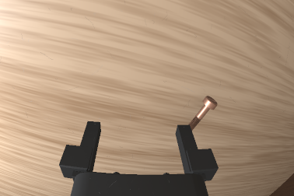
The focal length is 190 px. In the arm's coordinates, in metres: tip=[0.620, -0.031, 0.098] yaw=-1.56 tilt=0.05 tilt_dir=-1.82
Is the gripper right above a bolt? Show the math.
Bolt: pixel (204, 110)
Spot straight below the gripper: (137, 118)
Offset right in the image ≈ 0.066 m
Offset up in the image ≈ 0.017 m
Image right, in the arm's axes = (cos(yaw), sin(yaw)) = (cos(-1.56), sin(-1.56)) = (0.011, -1.000)
Image up, in the arm's axes = (-sin(yaw), cos(yaw)) = (1.000, 0.011)
Move = offset right × image right + offset up × image up = 0.066 × (0.011, -1.000) + 0.017 × (1.000, 0.011) = (0.018, -0.066) m
Target = tip + move = (0.620, -0.031) + (0.018, -0.066) = (0.638, -0.097) m
Distance to move = √(0.018² + (-0.066)²) = 0.068 m
Lined up (within 0.02 m)? 0.068 ≥ 0.02, so no
